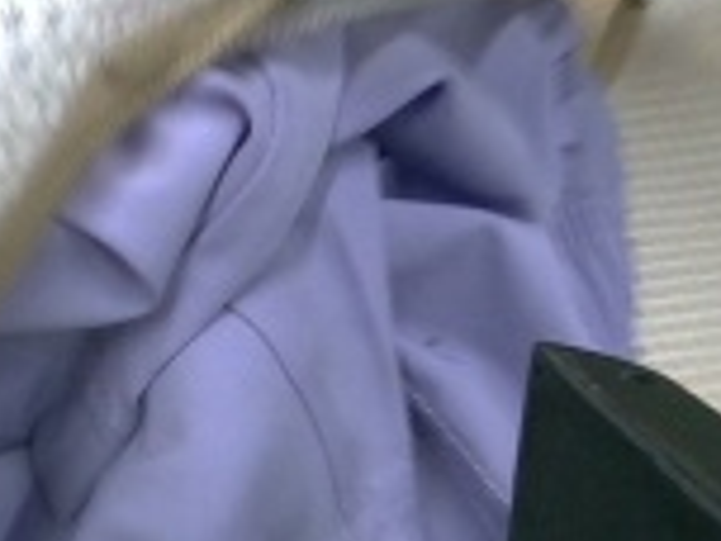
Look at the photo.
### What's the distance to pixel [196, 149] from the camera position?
14.1 centimetres

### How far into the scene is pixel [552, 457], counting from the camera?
10.1 centimetres

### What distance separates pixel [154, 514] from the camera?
12.8 centimetres

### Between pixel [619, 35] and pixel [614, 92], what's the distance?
1.7 centimetres

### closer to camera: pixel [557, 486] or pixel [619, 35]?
pixel [557, 486]

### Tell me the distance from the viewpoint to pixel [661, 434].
9.0 centimetres

